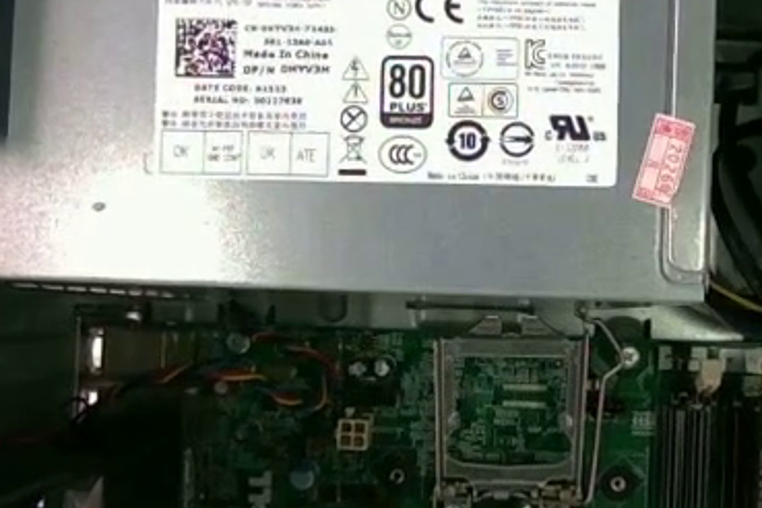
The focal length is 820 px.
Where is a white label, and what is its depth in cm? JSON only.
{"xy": [327, 54], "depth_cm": 13.7}
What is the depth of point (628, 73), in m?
0.138
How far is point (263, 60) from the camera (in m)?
0.137
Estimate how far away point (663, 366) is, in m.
0.280
